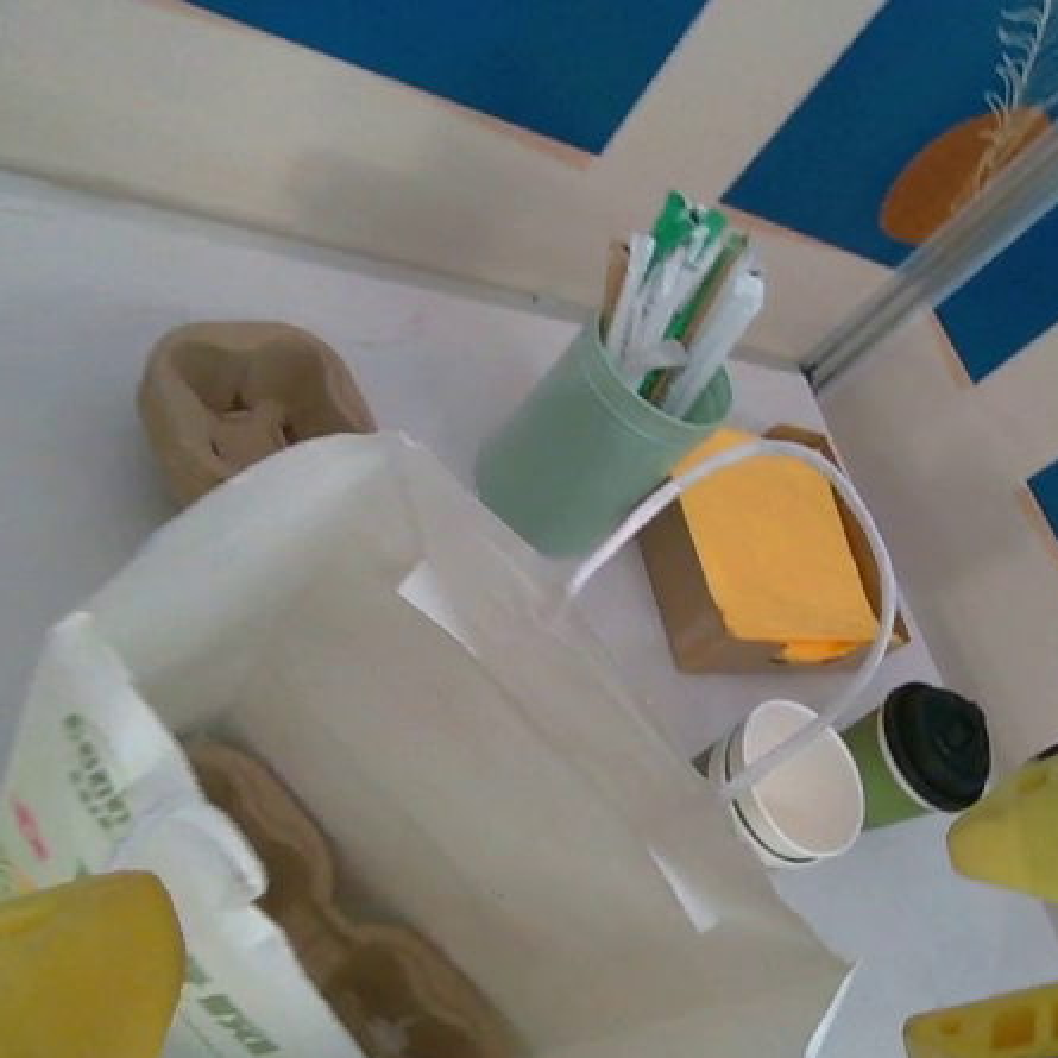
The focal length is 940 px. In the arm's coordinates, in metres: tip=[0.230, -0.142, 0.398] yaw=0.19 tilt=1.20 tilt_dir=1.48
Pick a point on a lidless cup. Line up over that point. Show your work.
Lidless cup: at (800, 821)
Spot straight below the gripper: below the picture
Offset right in the picture: about 0.288 m
Offset up in the picture: about 0.172 m
Picture right, in the arm's axes = (cos(yaw), sin(yaw)) = (cos(0.19), sin(0.19)) = (0.982, 0.189)
Picture up, in the arm's axes = (-sin(yaw), cos(yaw)) = (-0.189, 0.982)
Move = offset right * picture right + offset up * picture up = 0.288 * (0.982, 0.189) + 0.172 * (-0.189, 0.982) = (0.250, 0.223) m
Target = tip + move = (0.230, -0.142) + (0.250, 0.223) = (0.480, 0.081) m
Distance to move = sqrt(0.250^2 + 0.223^2) = 0.335 m
Already lined up (within 0.02 m)? 0.335 >= 0.02, so no
